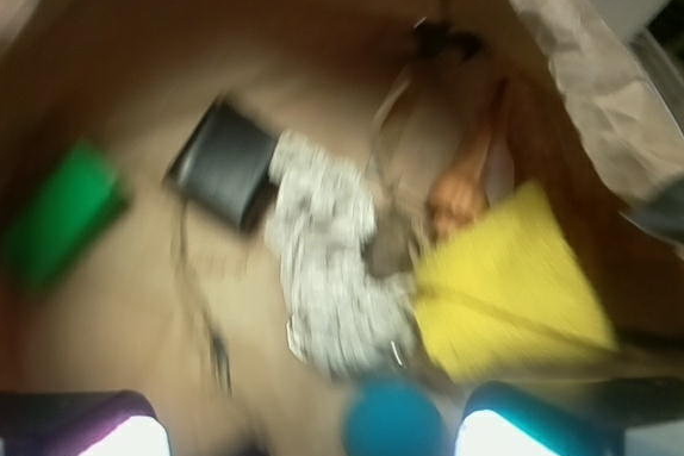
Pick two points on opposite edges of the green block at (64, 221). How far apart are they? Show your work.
Actual span ≈ 3.6 cm
Opposite edges: (35, 195), (90, 244)
Span in pixels = √((90 - 35)² + (244 - 195)²) = 74 px
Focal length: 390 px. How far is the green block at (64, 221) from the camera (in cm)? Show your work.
Distance from the camera = focal length · actual span / span in pixels = 390 · 3.6 / 74 = 19.0 cm
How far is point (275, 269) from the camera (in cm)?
19.1
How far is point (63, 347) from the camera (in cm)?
18.8
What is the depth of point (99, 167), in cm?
19.0
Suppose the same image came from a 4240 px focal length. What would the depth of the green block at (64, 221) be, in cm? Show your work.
Distance from the camera = focal length · actual span / span in pixels = 4240 · 3.6 / 74 = 206.3 cm
